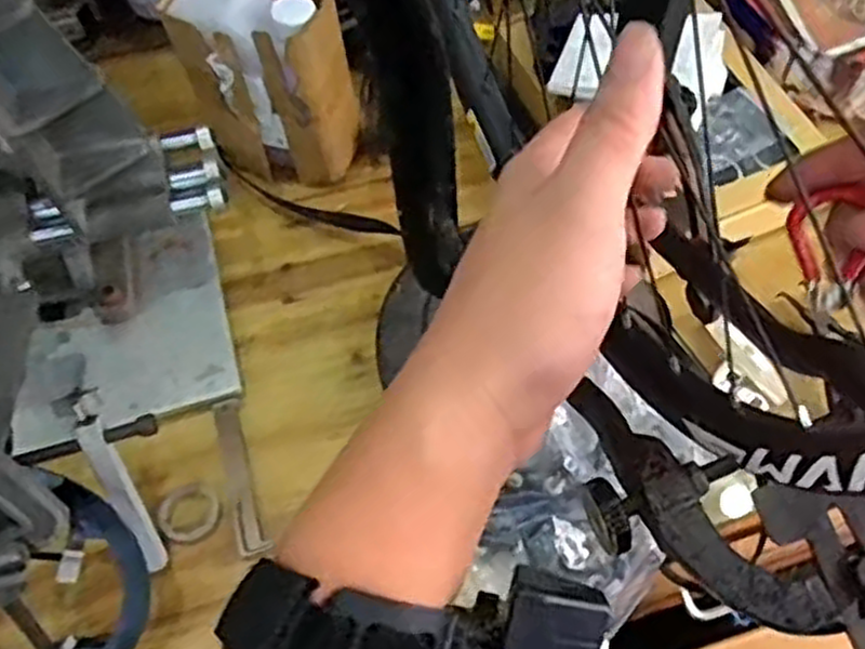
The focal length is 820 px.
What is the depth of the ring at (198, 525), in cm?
64.2
